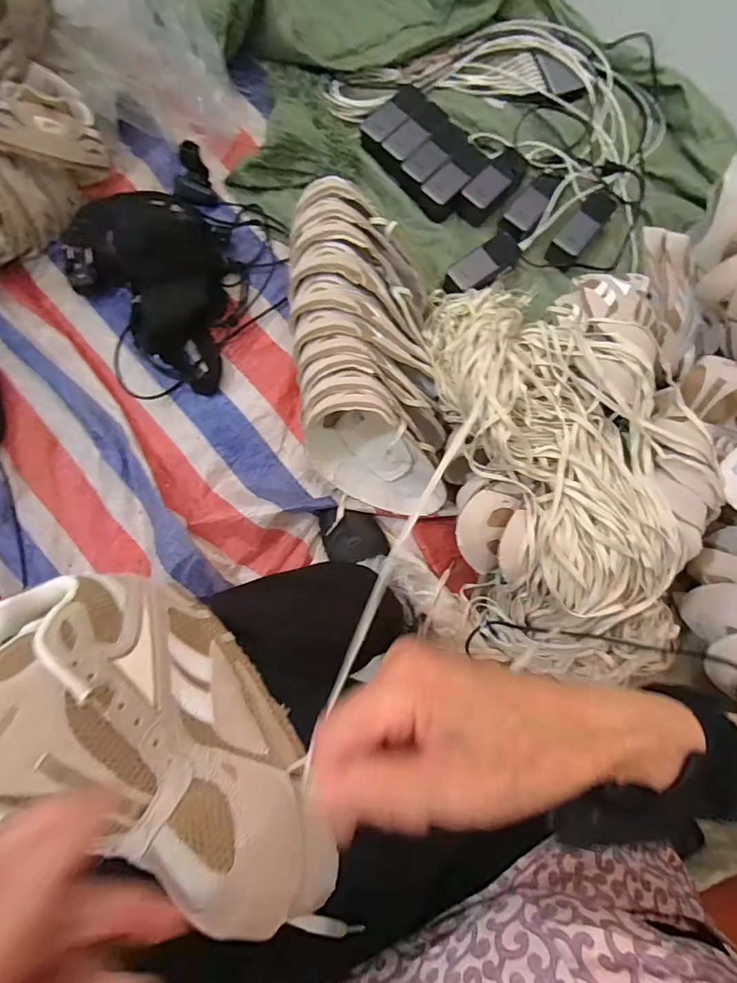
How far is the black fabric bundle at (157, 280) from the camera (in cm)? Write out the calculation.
Edges: (63, 235), (221, 378)
True size ≈ 34.4 cm
Apparent size = √((221 − 63)² + (378 − 235)²) = 213 px
Focal length ≈ 450 px
Distance from the camera = focal length × true size / apparent size = 450 × 34.4 / 213 = 72.7 cm
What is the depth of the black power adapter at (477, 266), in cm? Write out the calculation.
Edges: (446, 292), (517, 242)
True size ≈ 14.6 cm
Apparent size = √((517 − 446)² + (292 − 242)²) = 87 px
Distance from the camera = focal length × true size / apparent size = 450 × 14.6 / 87 = 75.5 cm
